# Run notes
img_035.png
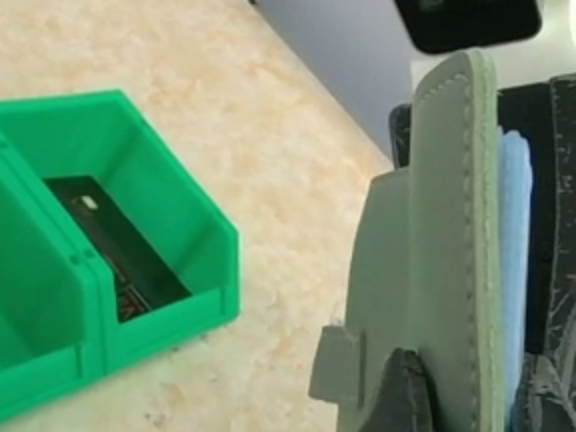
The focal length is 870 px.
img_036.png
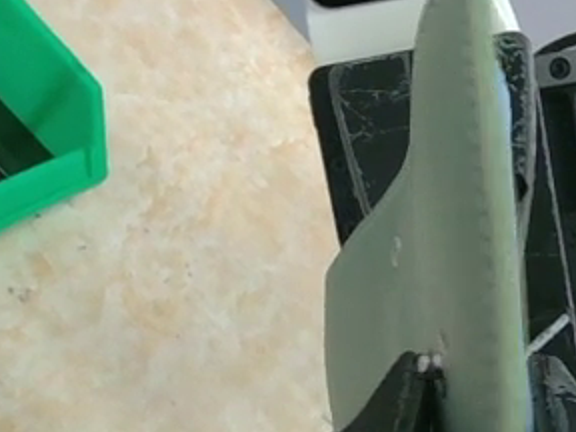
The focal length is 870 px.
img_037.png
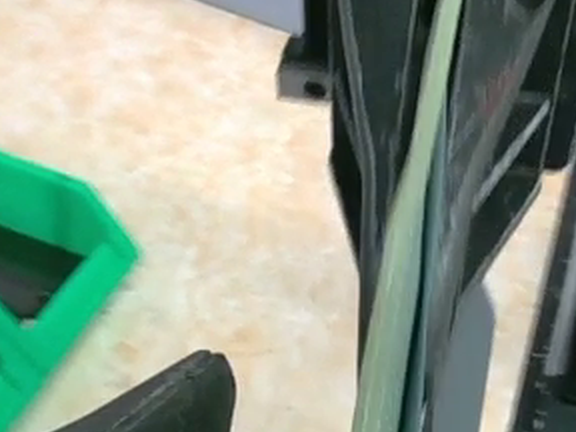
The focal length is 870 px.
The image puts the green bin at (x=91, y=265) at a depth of 629 mm.
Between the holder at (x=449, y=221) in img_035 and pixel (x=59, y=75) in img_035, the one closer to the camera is the holder at (x=449, y=221) in img_035.
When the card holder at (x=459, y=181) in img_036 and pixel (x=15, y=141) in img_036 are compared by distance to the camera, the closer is the card holder at (x=459, y=181) in img_036.
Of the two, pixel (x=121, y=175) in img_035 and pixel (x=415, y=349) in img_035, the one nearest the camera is pixel (x=415, y=349) in img_035.
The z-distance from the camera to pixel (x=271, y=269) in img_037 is 705 mm.
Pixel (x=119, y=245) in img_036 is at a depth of 631 mm.
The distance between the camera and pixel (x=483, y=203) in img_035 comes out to 107 mm.
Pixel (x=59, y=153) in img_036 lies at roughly 617 mm from the camera.
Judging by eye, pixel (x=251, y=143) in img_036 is 774 mm from the camera.
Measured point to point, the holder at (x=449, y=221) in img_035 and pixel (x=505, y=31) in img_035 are 161 mm apart.
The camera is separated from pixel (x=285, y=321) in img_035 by 712 mm.
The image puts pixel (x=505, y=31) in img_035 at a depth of 255 mm.
